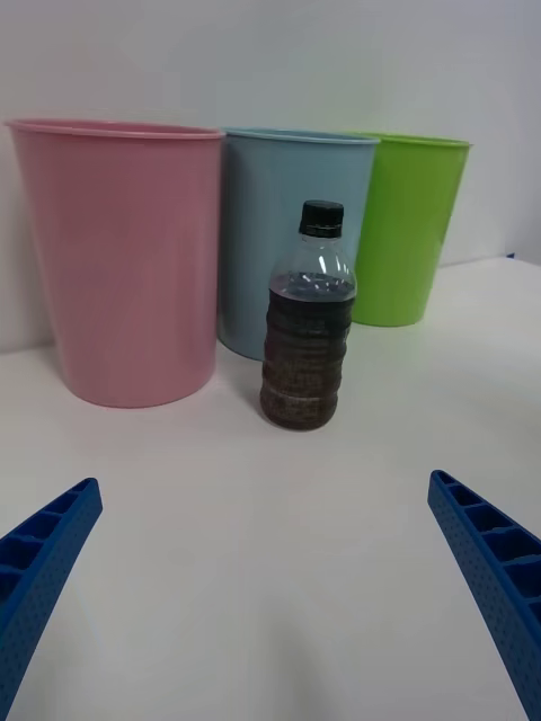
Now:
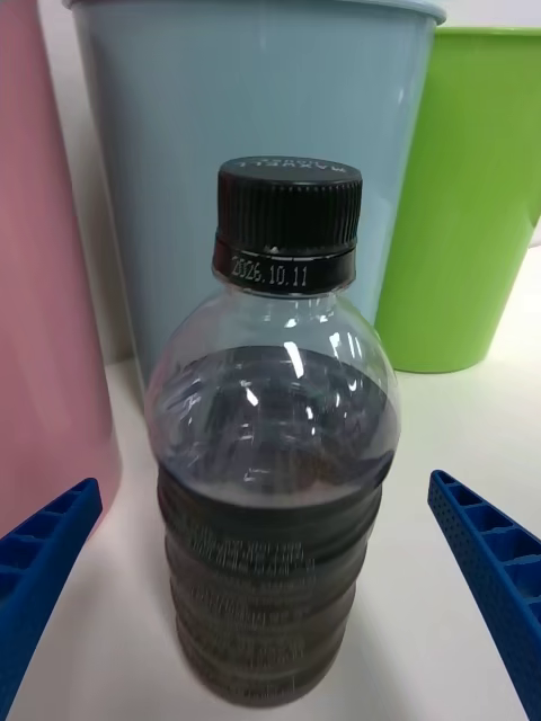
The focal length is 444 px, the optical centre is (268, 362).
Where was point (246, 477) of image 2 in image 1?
[309, 295]
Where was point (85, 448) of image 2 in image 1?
[211, 332]
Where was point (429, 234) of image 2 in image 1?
[381, 242]
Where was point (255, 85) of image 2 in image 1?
[303, 173]
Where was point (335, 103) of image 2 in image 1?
[333, 180]
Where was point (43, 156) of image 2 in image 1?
[220, 196]
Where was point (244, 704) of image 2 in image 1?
[293, 426]
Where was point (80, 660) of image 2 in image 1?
[217, 418]
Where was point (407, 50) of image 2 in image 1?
[362, 159]
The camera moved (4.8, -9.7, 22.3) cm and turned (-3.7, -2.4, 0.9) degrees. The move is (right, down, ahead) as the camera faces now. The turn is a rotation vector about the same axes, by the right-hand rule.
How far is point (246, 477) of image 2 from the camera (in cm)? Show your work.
Match in image 1: (309, 295)
Lens distortion: small
Corrected for the turn = (309, 295) rotated by (3.7, 2.4, -0.9) degrees = (327, 264)
Disparity in y = 264 - 477 = -213 px
Pixels from centre = 264 - 362 = -98 px
Depth = (focal length × move down - pixels from centre × move ahead) / disparity = (444 × (-9.7) - (-98) × 22.3) / (-213) = (-4306.8 - (-2185.4)) / (-213) = -2121.4 / (-213) = 10.0 cm
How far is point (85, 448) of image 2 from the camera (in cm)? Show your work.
Match in image 1: (211, 332)
Lens distortion: small
Corrected for the turn = (211, 332) rotated by (3.7, 2.4, -0.9) degrees = (229, 304)
Disparity in x = 229 - 85 = 144 px
Pixels from centre = 229 - 268 = -39 px
Depth = (focal length × move right - pixels from centre × move ahead) / disparity = (444 × 4.8 - (-39) × 22.3) / 144 = (2131.2 - (-869.7)) / 144 = 3000.9 / 144 = 20.8 cm
